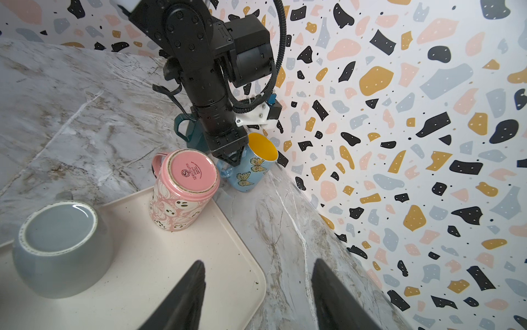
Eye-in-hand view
<question>How much should the claw move across and up or down to aim at the cream tray at (143, 271)?
1. left: 0.167 m / down: 0.167 m
2. left: 0.167 m / up: 0.167 m
3. right: 0.167 m / up: 0.167 m
4. right: 0.167 m / down: 0.167 m</question>
<answer>1. left: 0.167 m / down: 0.167 m</answer>
<question>How much more must the gripper move forward for its fingers to be level with the cream tray at (143, 271)?
1. 0.076 m
2. 0.033 m
3. 0.050 m
4. 0.116 m</question>
<answer>4. 0.116 m</answer>
